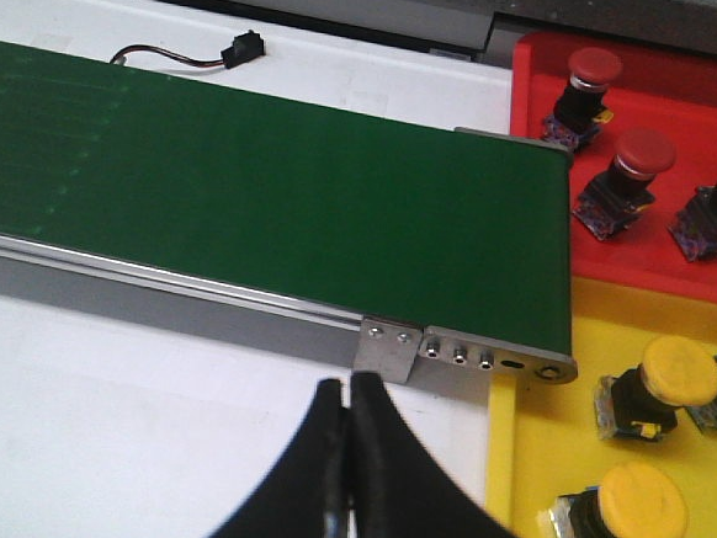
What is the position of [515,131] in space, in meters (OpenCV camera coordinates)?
(0.119, -0.104, 0.457)

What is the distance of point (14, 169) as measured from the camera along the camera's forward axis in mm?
351

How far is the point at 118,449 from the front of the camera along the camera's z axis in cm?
34.0

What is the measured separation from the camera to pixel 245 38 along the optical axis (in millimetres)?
525

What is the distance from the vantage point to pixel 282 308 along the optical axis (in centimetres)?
32.4

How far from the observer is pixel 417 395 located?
36.9 centimetres

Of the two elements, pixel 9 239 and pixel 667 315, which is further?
pixel 667 315

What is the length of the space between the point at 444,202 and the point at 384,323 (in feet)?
0.296

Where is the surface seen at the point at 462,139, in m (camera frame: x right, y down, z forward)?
(0.068, -0.084, 0.393)

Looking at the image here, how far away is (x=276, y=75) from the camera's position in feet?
1.713

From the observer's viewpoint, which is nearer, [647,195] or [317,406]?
[317,406]

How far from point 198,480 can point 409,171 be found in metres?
0.217

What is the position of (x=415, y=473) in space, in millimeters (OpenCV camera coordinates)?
(8, 27, 80)

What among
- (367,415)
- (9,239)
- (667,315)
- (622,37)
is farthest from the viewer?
(622,37)

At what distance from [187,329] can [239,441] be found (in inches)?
3.20

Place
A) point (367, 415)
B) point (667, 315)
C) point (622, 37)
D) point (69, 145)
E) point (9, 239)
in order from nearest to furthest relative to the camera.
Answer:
point (367, 415) < point (9, 239) < point (69, 145) < point (667, 315) < point (622, 37)

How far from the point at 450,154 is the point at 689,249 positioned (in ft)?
0.619

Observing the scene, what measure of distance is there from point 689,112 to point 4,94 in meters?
0.534

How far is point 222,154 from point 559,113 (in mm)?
262

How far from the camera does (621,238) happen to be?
443mm

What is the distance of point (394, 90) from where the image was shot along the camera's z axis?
0.523m

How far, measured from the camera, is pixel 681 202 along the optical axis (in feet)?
1.532

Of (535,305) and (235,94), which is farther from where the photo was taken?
(235,94)
